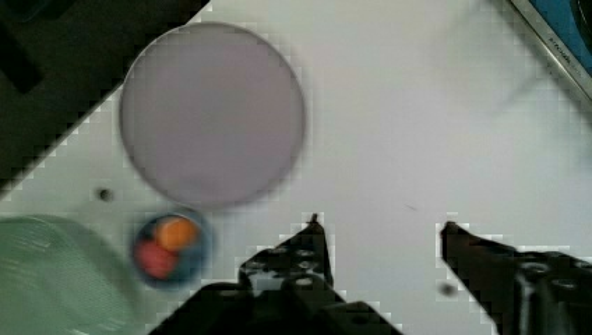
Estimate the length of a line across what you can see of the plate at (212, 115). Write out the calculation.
True size ≈ 23.2 cm
Edge pixels: (212, 23), (212, 208)
Size in the image = 208 - 23 = 185 px
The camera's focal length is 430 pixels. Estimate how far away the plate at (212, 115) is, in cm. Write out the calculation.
Distance = focal length × true size / size in the image = 430 × 23.2 / 185 = 53.9 cm
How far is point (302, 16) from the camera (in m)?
0.554
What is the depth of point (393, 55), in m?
0.560
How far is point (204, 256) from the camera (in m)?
0.546
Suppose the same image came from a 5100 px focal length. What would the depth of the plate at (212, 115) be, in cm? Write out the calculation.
Distance = focal length × true size / size in the image = 5100 × 23.2 / 185 = 639.6 cm
